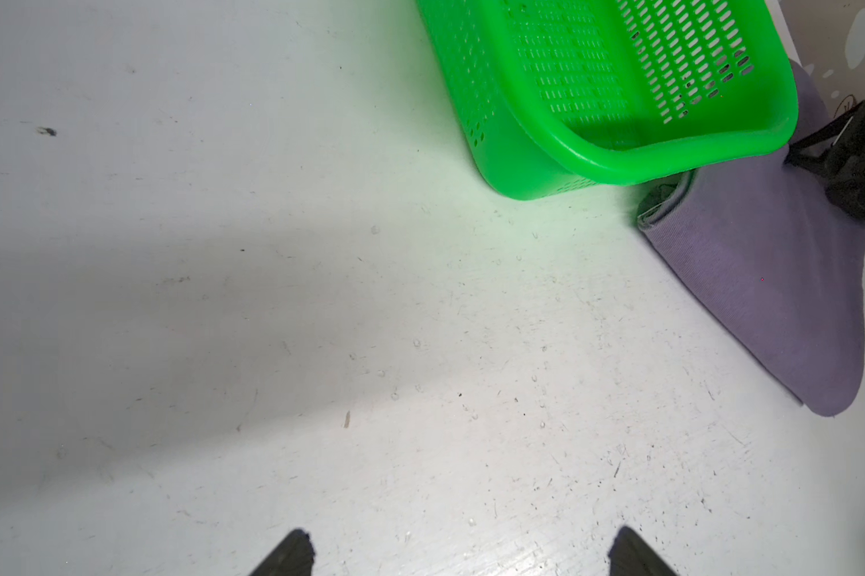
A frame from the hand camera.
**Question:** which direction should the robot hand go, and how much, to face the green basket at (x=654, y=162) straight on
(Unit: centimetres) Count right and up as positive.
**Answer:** +10.3, +6.8

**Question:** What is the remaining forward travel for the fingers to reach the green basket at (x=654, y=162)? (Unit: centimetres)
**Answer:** 15.4

